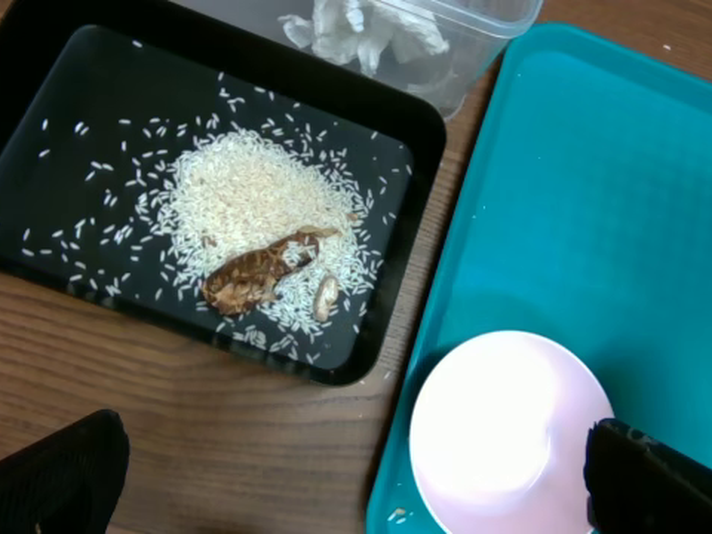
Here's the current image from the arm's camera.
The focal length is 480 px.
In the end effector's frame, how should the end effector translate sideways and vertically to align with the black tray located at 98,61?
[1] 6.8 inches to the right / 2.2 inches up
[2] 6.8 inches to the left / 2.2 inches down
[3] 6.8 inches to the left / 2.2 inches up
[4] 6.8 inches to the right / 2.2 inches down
3

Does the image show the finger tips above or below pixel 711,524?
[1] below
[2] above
2

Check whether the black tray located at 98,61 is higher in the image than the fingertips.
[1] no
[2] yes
2

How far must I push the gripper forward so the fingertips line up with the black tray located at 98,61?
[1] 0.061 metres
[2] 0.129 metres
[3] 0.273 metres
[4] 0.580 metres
3

